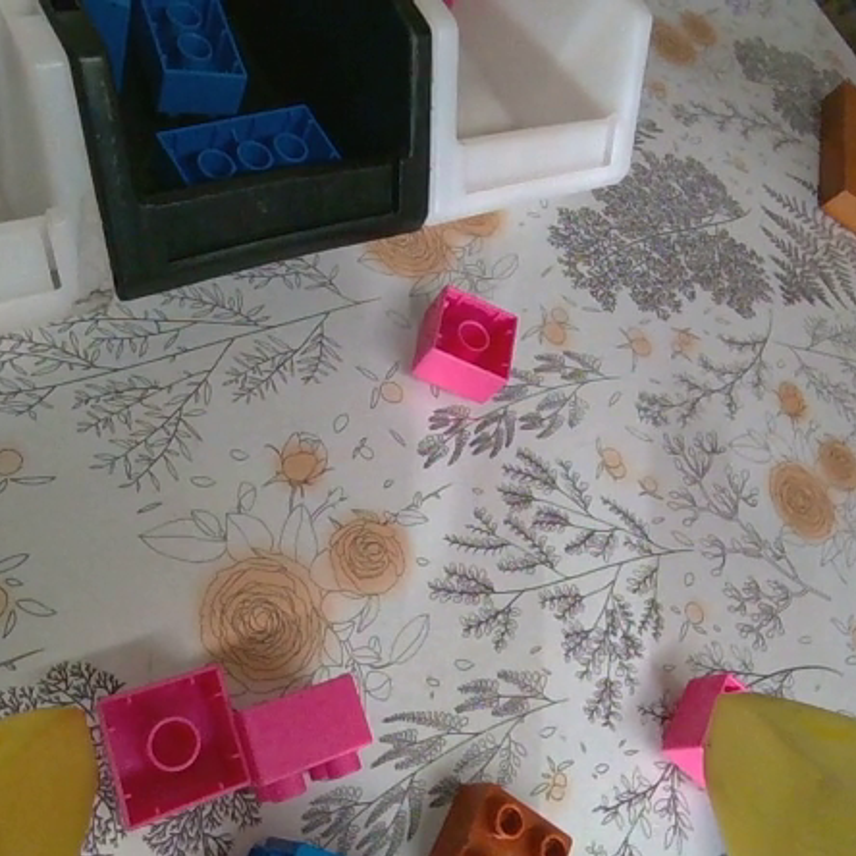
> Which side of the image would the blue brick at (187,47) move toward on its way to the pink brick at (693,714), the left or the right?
Right
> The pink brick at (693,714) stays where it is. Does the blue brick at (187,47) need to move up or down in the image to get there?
Down
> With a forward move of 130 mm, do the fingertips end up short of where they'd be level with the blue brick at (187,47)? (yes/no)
Yes
